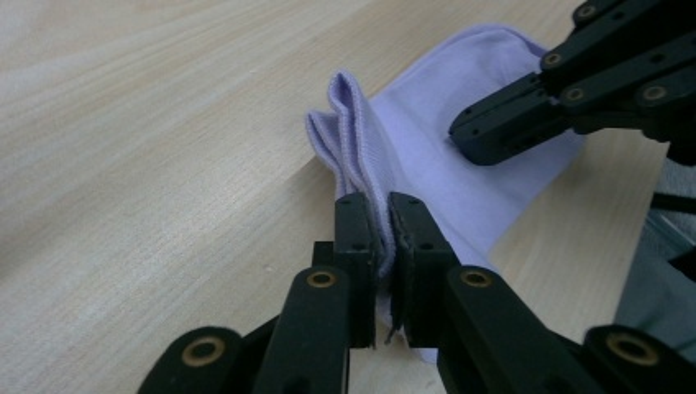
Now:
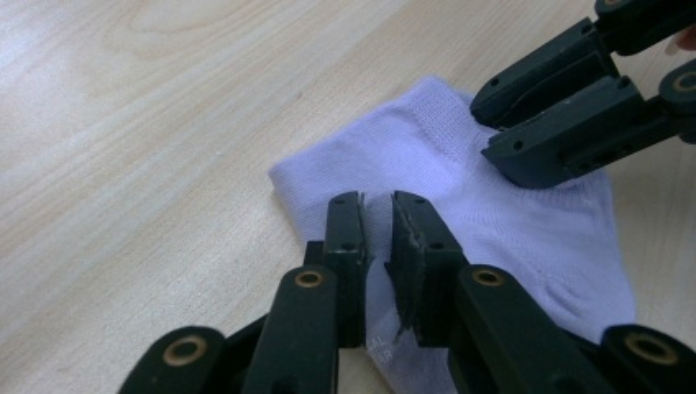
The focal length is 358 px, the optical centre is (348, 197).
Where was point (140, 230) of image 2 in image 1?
[189, 119]
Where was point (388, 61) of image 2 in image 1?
[383, 26]
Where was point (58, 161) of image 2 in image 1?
[113, 55]
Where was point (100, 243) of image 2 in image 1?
[155, 124]
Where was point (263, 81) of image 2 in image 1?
[286, 23]
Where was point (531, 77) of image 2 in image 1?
moved
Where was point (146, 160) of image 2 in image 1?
[191, 66]
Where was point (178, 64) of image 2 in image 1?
out of view
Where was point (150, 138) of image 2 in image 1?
[193, 50]
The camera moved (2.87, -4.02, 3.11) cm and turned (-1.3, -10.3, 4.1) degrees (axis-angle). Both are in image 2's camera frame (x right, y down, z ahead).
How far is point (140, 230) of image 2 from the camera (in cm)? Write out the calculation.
Match in image 1: (189, 119)
Lens distortion: small
With the camera's turn undone = (189, 119) rotated by (1.3, 10.3, -4.1) degrees = (255, 124)
Shift in x = 255 - 140 = 115 px
Pixels from centre = 255 - 348 = -93 px
Depth = (focal length * move right - pixels from centre * move ahead) / shift = (358 * 2.87 - (-93) * 3.11) / 115 = (1027.46 - (-289.23)) / 115 = 1316.69 / 115 = 11.4 cm
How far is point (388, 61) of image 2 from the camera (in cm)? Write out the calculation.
Match in image 1: (383, 26)
Lens distortion: small
With the camera's turn undone = (383, 26) rotated by (1.3, 10.3, -4.1) degrees = (437, 6)
Shift in y = 6 - 61 = -55 px
Pixels from centre = 6 - 197 = -191 px
Depth = (focal length * move down - pixels from centre * move ahead) / shift = (358 * (-4.02) - (-191) * 3.11) / (-55) = (-1439.16 - (-594.01)) / (-55) = -845.15 / (-55) = 15.4 cm
